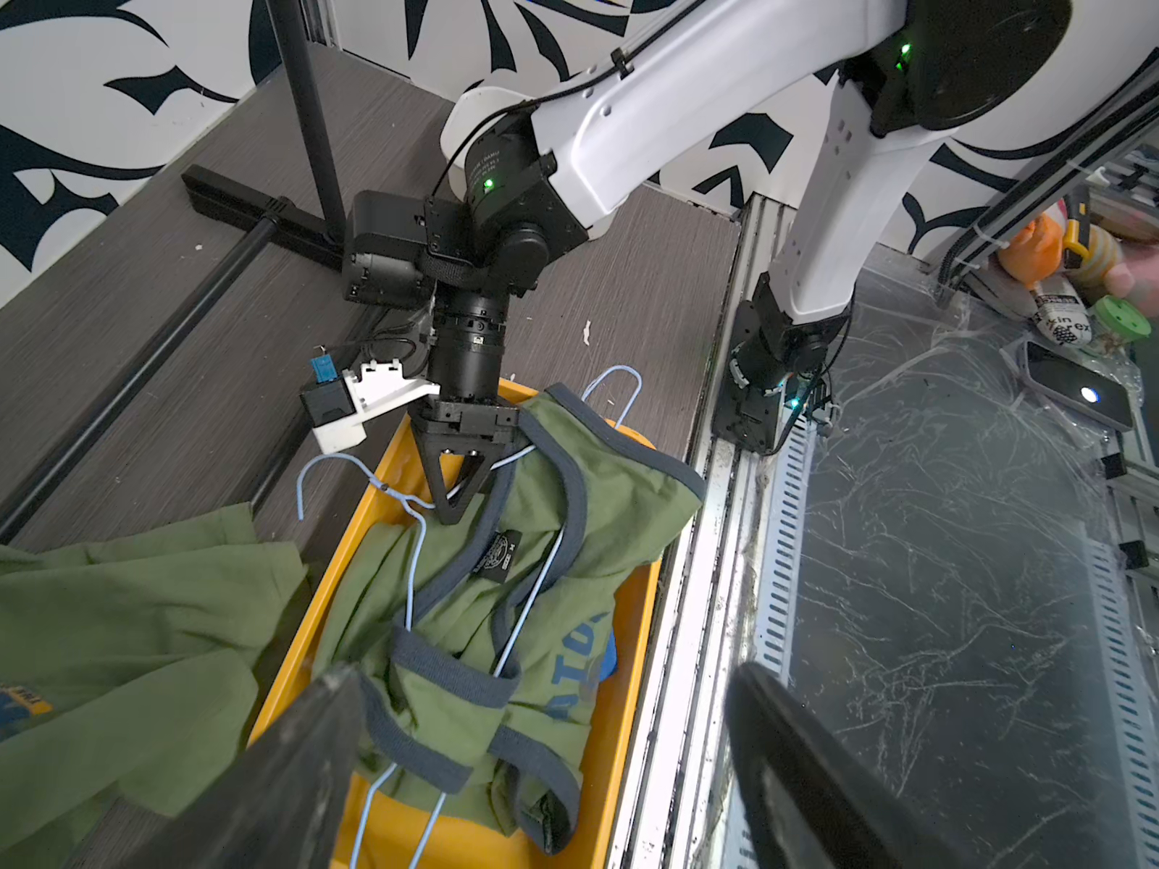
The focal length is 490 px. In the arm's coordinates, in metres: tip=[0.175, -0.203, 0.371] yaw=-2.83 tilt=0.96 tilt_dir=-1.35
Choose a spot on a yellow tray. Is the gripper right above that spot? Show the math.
Yellow tray: at (461, 840)
Going straight down, the gripper lands at: (487, 693)
Offset right in the image ≈ -0.012 m
Offset up in the image ≈ -0.091 m
Image right, in the arm's axes = (cos(yaw), sin(yaw)) = (cos(-2.83), sin(-2.83)) = (-0.952, -0.307)
Image up, in the arm's axes = (-sin(yaw), cos(yaw)) = (0.307, -0.952)
Move = offset right × image right + offset up × image up = -0.012 × (-0.952, -0.307) + (-0.091) × (0.307, -0.952) = (-0.017, 0.090) m
Goal = tip + move = (0.175, -0.203) + (-0.017, 0.090) = (0.158, -0.113) m
Distance to move = √((-0.017)² + 0.090²) = 0.092 m
Lined up (within 0.02 m)? 0.092 ≥ 0.02, so no
